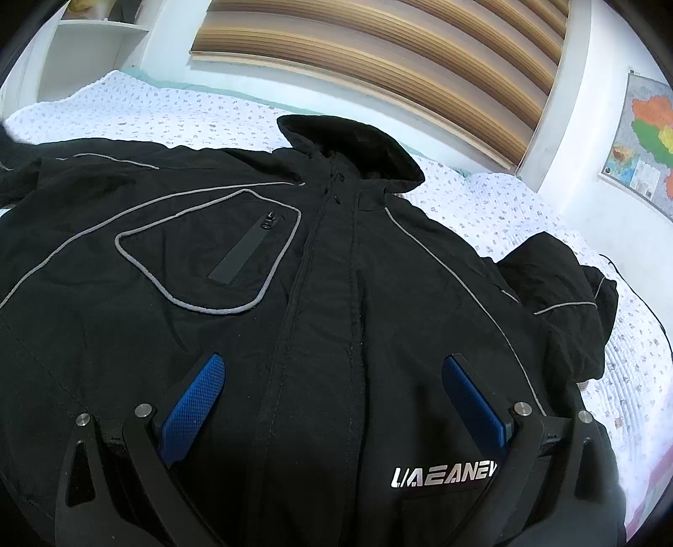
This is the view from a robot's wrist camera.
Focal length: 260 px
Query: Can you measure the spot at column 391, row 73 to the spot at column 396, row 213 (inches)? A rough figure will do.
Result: 26
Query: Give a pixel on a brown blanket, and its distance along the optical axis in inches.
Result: No brown blanket visible.
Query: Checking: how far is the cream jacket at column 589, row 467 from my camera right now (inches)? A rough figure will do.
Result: Not in this picture.
